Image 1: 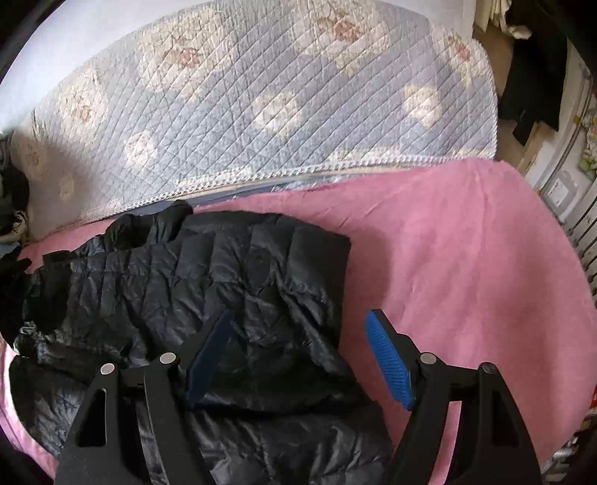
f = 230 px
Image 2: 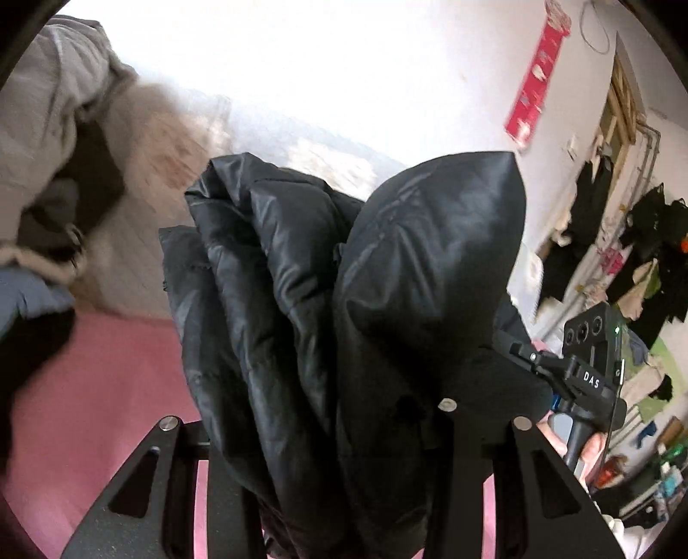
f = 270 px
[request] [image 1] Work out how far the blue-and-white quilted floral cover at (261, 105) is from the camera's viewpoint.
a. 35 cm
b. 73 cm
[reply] a.
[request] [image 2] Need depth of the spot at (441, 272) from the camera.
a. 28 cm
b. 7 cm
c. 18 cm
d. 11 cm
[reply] b.
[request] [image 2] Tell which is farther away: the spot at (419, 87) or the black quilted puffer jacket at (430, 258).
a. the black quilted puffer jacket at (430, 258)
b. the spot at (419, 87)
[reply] b.
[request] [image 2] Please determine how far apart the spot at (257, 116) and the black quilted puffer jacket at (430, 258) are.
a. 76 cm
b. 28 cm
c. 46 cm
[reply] c.
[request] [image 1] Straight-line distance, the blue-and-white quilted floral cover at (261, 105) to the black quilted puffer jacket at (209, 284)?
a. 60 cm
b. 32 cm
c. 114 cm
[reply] b.
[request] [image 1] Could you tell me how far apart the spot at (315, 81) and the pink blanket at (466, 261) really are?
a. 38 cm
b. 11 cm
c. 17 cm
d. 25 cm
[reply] a.
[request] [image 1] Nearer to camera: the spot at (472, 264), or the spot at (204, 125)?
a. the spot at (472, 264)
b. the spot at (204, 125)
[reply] a.
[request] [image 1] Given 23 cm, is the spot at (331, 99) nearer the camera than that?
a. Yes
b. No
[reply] b.
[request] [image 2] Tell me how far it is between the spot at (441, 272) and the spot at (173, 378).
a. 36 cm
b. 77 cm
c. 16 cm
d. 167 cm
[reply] a.
